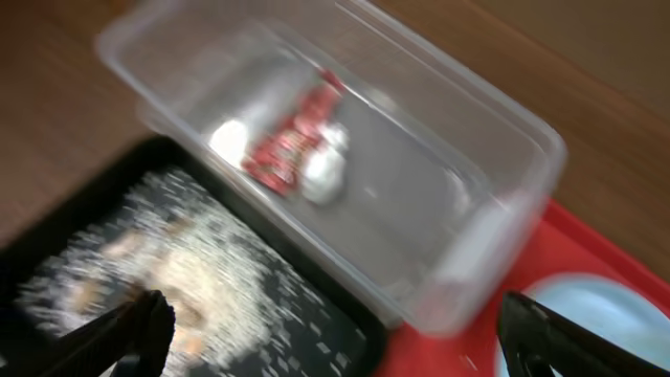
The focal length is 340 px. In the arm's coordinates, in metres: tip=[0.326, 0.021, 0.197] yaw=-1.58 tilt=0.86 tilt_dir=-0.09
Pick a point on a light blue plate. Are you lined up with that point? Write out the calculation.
Light blue plate: pixel (589, 298)
Where the gripper would land if it went straight down: (308, 324)
Error right in the image ≈ 0.256 m
Error up in the image ≈ 0.024 m
Image right, in the arm's axes = (cos(yaw), sin(yaw)) = (cos(-1.58), sin(-1.58)) = (-0.009, -1.000)
Image up, in the arm's axes = (-sin(yaw), cos(yaw)) = (1.000, -0.009)
Move = error right × image right + error up × image up = 0.256 × (-0.009, -1.000) + 0.024 × (1.000, -0.009) = (0.022, -0.256) m
Goal = tip + move = (0.326, 0.021) + (0.022, -0.256) = (0.348, -0.235) m
Length of the move = √(0.022² + (-0.256)²) = 0.257 m
Lined up (within 0.02 m)? 0.257 ≥ 0.02, so no
